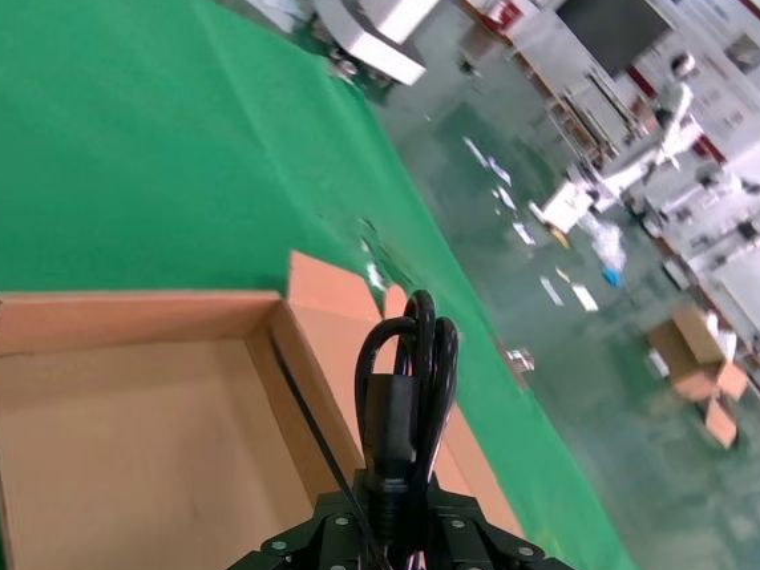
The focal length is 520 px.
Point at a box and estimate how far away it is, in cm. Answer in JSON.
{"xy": [699, 368], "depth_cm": 329.5}
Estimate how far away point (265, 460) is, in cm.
34.8
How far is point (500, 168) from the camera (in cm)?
362.3
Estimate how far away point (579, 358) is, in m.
2.753
